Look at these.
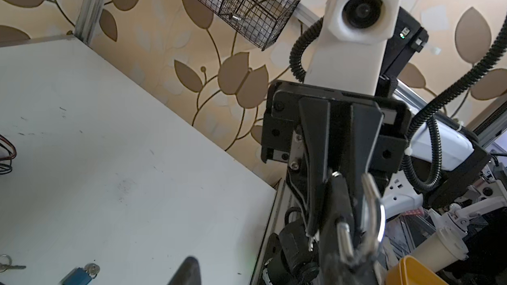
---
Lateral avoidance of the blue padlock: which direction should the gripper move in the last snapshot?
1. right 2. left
1
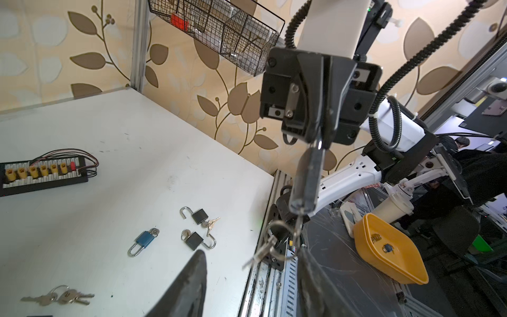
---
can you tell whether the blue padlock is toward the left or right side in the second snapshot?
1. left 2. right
1
